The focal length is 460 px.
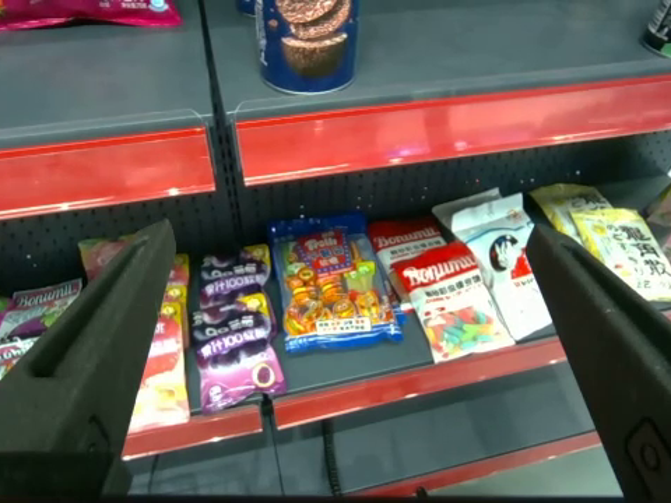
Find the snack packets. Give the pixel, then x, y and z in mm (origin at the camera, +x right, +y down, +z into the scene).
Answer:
(327, 280), at (-11, 43, 690)

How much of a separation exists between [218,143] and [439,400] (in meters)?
0.88

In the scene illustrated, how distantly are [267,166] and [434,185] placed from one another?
57.5cm

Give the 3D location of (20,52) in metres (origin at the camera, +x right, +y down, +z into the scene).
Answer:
(-0.245, -0.155, 0.348)

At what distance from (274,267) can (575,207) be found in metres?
0.56

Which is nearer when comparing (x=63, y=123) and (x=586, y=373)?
(x=586, y=373)

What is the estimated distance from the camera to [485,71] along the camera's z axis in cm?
33.5

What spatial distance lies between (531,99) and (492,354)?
0.44 m

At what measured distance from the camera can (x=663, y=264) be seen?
0.77 m

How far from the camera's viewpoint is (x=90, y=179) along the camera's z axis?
27.1 cm

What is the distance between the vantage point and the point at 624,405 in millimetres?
94

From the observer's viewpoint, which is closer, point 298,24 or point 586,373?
point 586,373

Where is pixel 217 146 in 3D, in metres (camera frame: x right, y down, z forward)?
(-0.075, -0.067, 0.289)

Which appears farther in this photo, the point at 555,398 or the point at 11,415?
the point at 555,398

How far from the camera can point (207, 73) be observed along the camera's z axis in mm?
322

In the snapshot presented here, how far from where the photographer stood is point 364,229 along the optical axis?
2.526 feet

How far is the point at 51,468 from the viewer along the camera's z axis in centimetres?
6.1

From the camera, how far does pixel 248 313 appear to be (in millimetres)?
671
